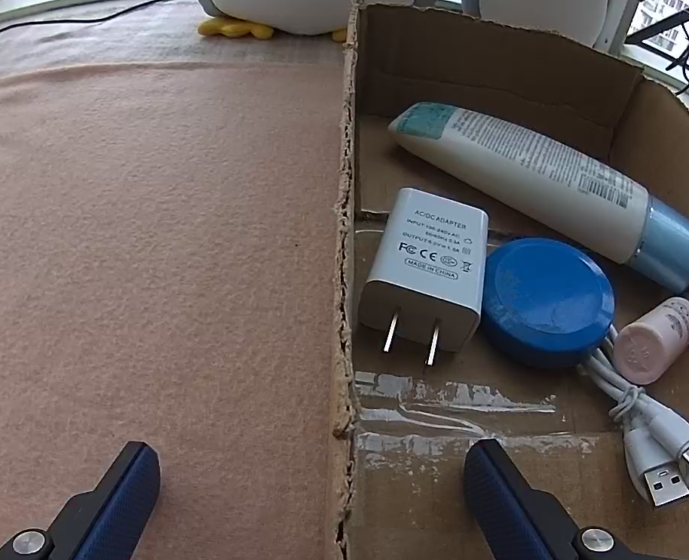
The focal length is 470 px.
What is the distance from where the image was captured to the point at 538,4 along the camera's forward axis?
0.29 meters

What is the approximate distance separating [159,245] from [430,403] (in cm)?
11.1

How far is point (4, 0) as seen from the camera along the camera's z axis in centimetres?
34.4

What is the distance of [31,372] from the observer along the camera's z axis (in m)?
0.12

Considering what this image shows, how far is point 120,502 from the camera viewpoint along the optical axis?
0.08m

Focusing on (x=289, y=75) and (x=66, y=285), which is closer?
(x=66, y=285)

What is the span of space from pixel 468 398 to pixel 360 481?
0.04 metres

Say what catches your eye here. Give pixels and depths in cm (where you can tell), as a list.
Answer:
- white power adapter (425, 266): 13.4 cm
- small pink bottle (659, 341): 12.0 cm
- round blue tin (549, 303): 13.8 cm
- light blue cap (667, 245): 15.0 cm
- pink blanket (56, 243): 15.8 cm
- white USB cable (659, 447)

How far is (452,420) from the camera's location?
0.417ft

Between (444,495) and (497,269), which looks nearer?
(444,495)

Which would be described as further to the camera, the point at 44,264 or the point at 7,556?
the point at 44,264

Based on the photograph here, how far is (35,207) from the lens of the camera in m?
0.17

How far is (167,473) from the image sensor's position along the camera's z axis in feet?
0.37

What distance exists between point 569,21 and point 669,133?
0.576ft

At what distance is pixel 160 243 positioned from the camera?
0.16 metres

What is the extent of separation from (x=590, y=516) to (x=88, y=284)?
0.600 feet

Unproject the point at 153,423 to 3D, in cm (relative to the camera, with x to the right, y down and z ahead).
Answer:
(-5.5, 4.1, 12.0)

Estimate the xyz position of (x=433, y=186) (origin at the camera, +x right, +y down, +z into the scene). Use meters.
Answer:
(0.038, -0.040, 0.190)
